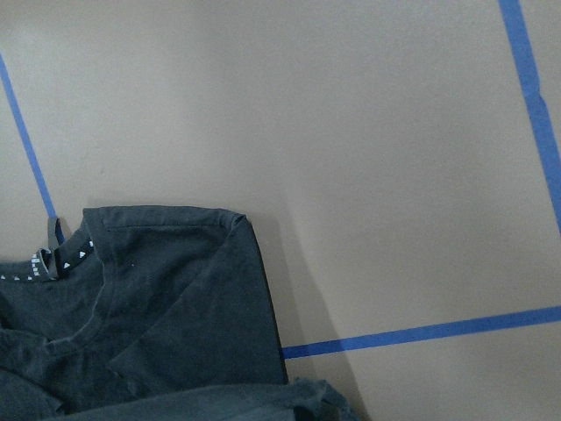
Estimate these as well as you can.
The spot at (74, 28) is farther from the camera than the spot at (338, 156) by 0.06 m.
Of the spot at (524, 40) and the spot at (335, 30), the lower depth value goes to the spot at (524, 40).
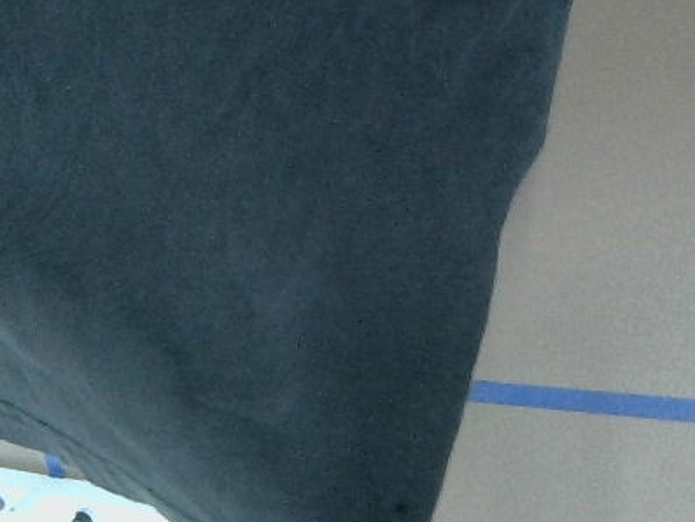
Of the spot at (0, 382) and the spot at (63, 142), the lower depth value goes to the spot at (63, 142).
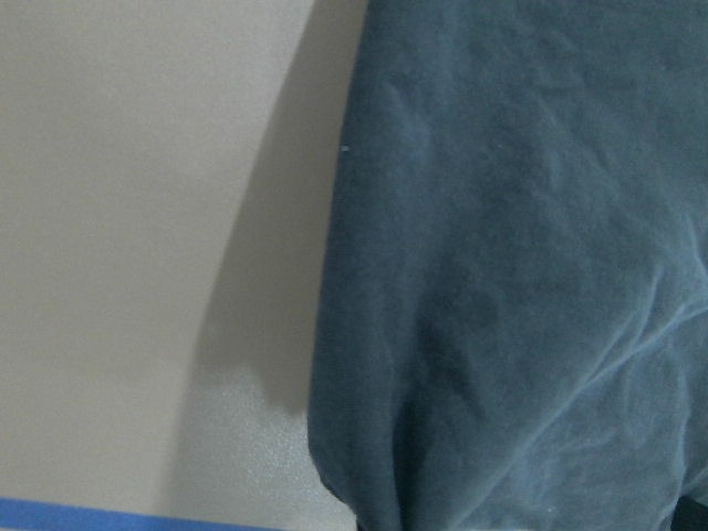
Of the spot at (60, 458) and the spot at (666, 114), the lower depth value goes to the spot at (60, 458).
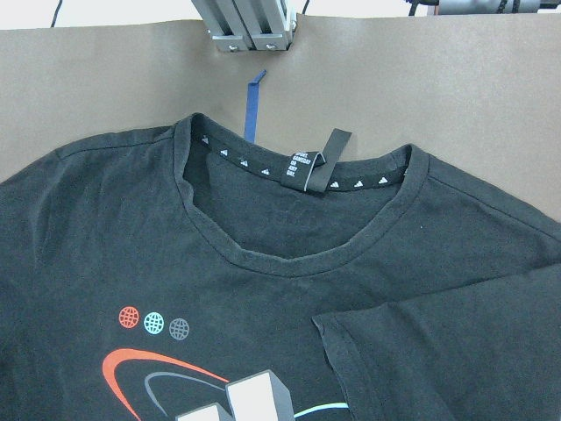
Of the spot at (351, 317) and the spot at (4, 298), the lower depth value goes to the spot at (351, 317).
